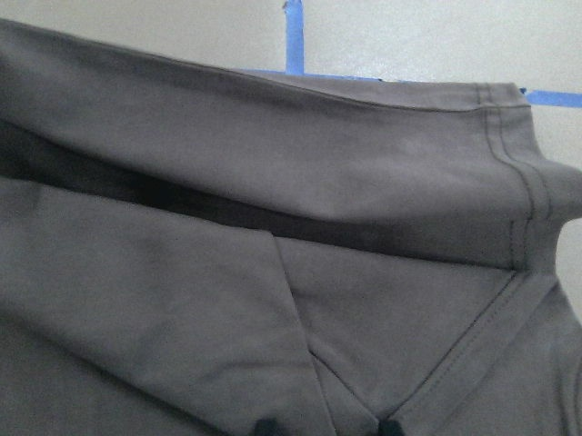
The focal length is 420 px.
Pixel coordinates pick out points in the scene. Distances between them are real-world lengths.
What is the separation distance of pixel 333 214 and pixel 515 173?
7.3cm

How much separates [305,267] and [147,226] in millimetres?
66

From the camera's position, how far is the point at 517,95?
20.6 cm

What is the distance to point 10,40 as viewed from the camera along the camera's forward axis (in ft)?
0.553

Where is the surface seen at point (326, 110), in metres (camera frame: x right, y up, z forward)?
(0.016, 0.050, 0.196)

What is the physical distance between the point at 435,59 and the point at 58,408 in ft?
0.822

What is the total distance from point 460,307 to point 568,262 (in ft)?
0.232

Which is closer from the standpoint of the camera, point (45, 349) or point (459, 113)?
point (45, 349)

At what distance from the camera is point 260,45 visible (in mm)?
236

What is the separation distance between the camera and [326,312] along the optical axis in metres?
0.169

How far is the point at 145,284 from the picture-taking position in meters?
0.162

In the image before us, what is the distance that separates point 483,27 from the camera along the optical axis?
10.17 inches

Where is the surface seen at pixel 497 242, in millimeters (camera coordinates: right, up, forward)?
(89, -11, 182)

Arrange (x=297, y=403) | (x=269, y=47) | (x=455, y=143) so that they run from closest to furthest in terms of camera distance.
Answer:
(x=297, y=403)
(x=455, y=143)
(x=269, y=47)

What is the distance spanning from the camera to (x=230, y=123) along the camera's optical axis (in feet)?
0.615

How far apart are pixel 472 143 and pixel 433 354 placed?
3.83 inches

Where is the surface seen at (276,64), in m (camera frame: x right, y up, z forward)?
(-0.008, 0.084, 0.232)

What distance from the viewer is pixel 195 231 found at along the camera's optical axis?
17.2 centimetres

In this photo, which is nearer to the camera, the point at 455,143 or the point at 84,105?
the point at 84,105

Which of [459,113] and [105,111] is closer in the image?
[105,111]

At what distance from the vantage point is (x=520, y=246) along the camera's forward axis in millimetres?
181

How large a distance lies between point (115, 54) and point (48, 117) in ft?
0.125

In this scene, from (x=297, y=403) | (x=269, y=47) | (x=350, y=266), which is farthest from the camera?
(x=269, y=47)
